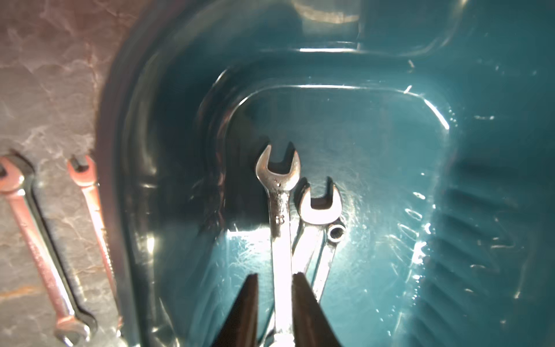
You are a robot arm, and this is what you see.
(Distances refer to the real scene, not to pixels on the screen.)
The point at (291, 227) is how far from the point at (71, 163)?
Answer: Estimated: 0.130 metres.
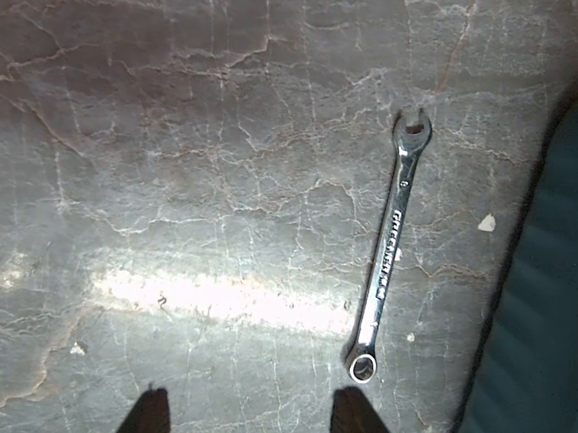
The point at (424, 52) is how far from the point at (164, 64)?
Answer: Estimated: 0.108 metres.
